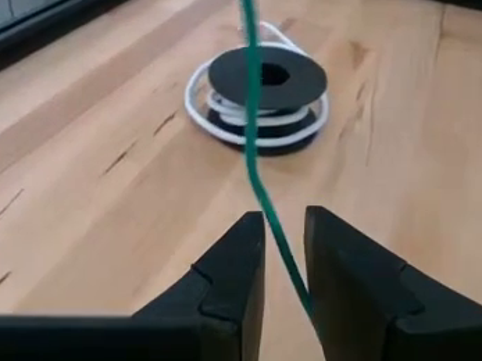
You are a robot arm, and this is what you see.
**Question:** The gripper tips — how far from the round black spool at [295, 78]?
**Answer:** It measures 15.8 cm.

